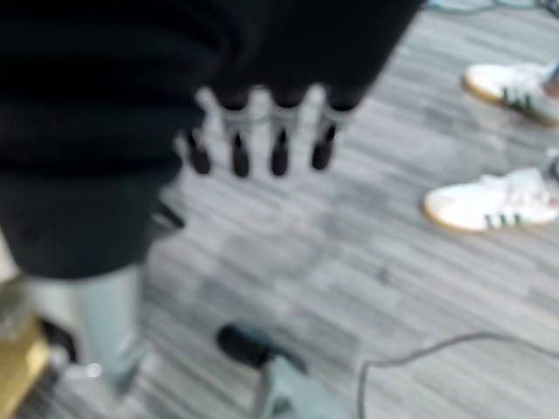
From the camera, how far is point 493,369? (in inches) It's 20 inches away.
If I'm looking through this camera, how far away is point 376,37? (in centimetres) The camera is 9 centimetres from point 376,37.
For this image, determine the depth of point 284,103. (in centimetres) 14 centimetres from the camera.
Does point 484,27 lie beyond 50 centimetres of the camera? yes
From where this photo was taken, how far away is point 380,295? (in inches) Its depth is about 22 inches.
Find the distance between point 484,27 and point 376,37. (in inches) Around 45 inches, point to point.
